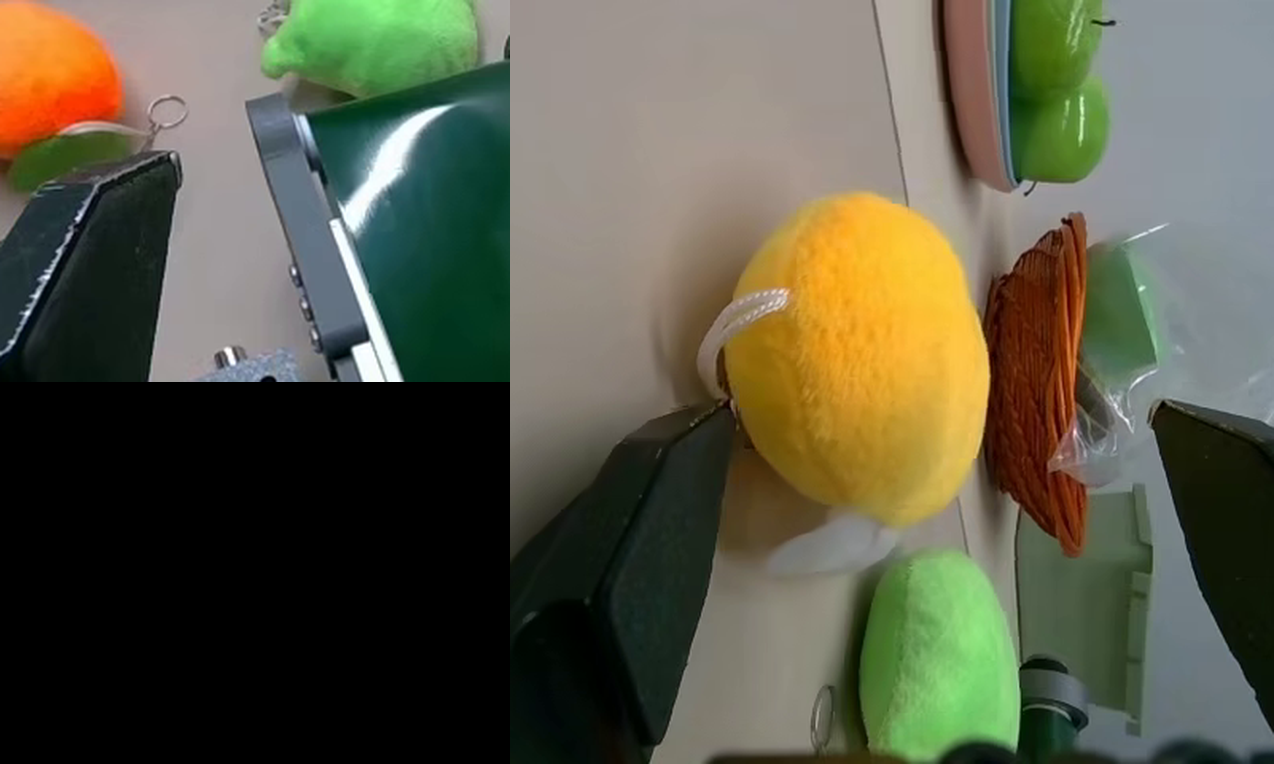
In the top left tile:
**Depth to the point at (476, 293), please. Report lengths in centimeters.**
From the viewpoint of this photo, the point at (476, 293) is 21.6 cm away.

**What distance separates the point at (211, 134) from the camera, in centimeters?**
The point at (211, 134) is at a depth of 34.3 cm.

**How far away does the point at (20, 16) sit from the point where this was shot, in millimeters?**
In camera coordinates, the point at (20, 16) has a depth of 319 mm.

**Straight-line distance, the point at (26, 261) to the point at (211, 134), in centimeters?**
Measured point to point, the point at (26, 261) and the point at (211, 134) are 27.6 cm apart.

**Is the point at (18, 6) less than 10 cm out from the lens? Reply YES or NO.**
NO

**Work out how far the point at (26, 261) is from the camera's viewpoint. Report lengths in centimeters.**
The range from the camera to the point at (26, 261) is 7.0 cm.

